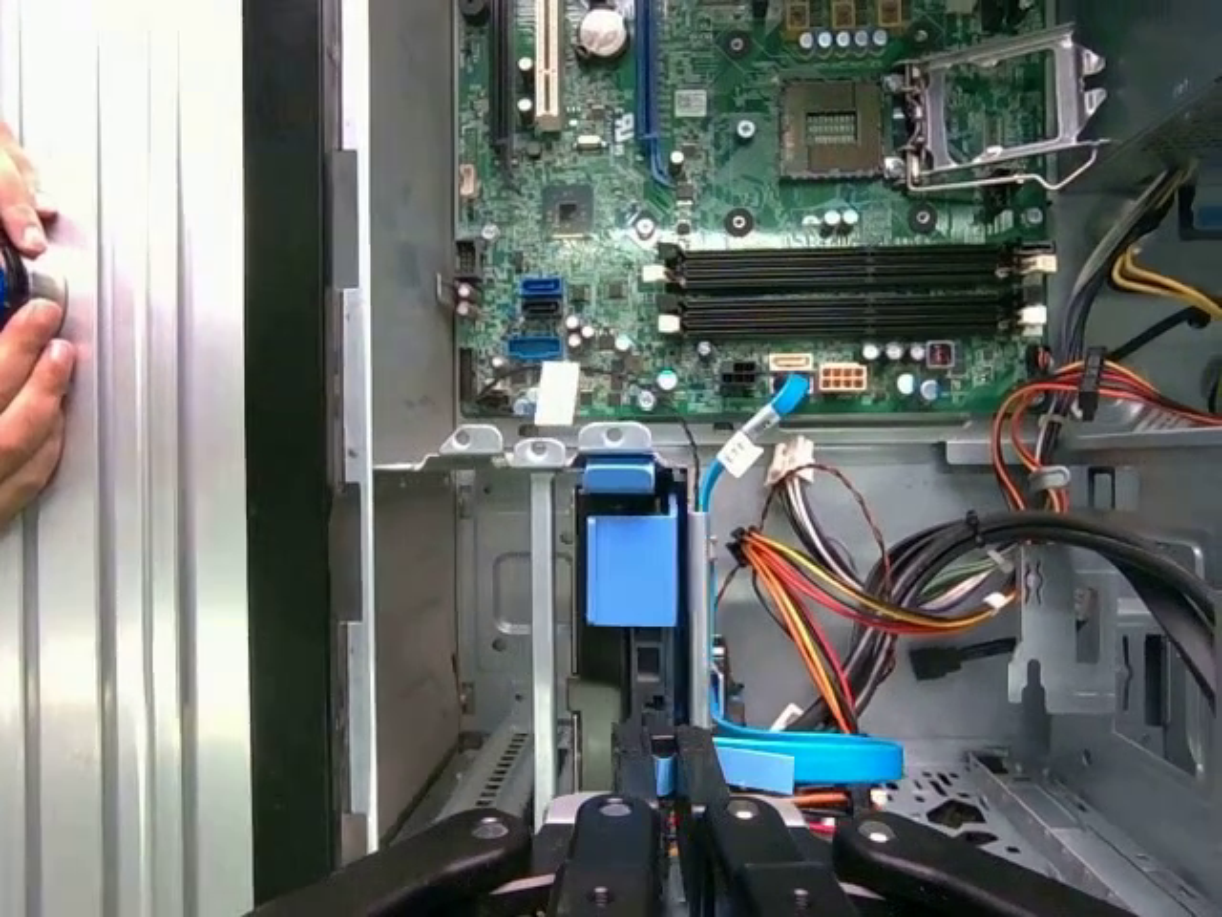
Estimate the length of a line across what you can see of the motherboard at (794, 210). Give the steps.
Real span ≈ 24.2 cm
Edge pixels: (459, 210), (1047, 210)
Span in pixels = 1047 − 459 = 588 px
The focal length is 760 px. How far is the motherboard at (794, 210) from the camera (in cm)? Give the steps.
Depth = focal length × real span ÷ span in pixels = 760 × 24.2 ÷ 588 = 31.3 cm
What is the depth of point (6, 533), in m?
0.357
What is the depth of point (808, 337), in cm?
30.9
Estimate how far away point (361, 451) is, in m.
0.172
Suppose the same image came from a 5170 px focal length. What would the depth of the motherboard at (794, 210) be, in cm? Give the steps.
Depth = focal length × real span ÷ span in pixels = 5170 × 24.2 ÷ 588 = 212.8 cm
